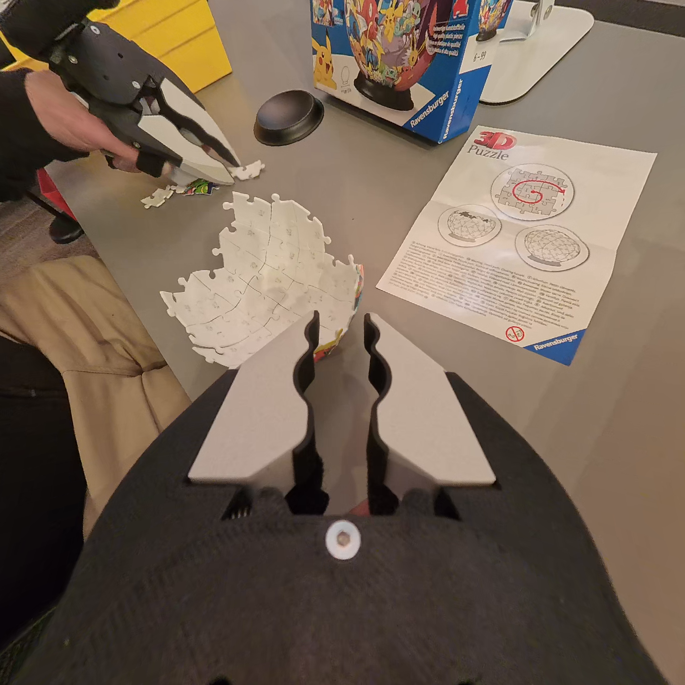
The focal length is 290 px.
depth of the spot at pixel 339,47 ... 296 mm
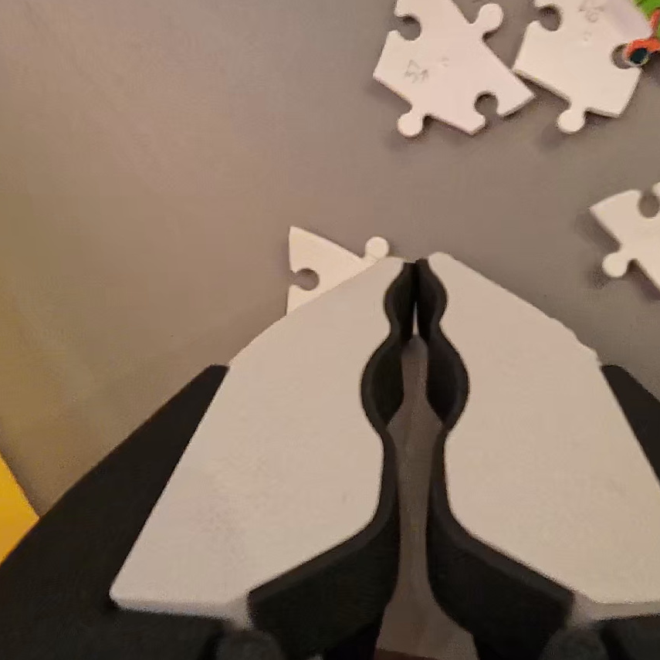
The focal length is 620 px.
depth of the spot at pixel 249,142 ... 158 mm
